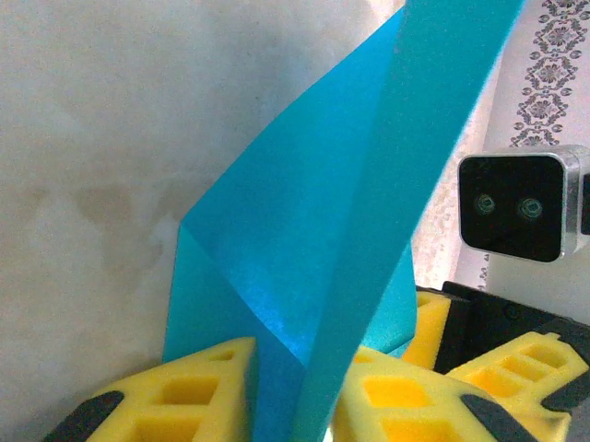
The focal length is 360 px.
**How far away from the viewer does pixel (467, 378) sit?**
That's 9.8 centimeters.

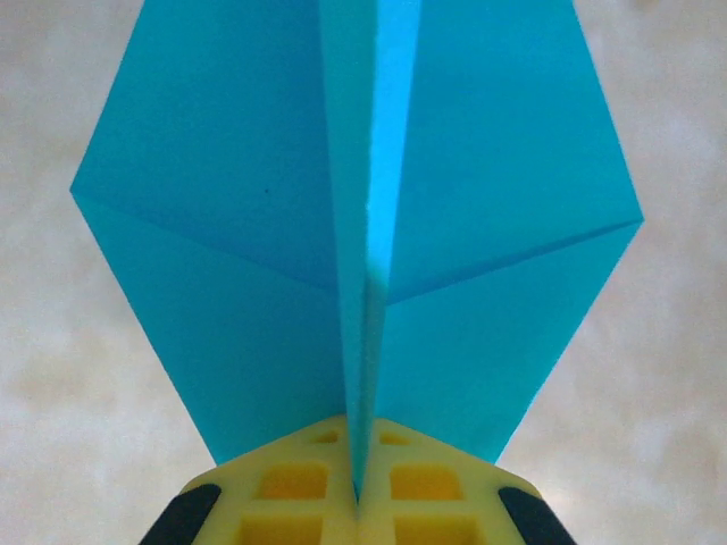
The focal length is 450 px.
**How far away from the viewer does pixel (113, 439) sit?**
That's 13.8 centimeters.

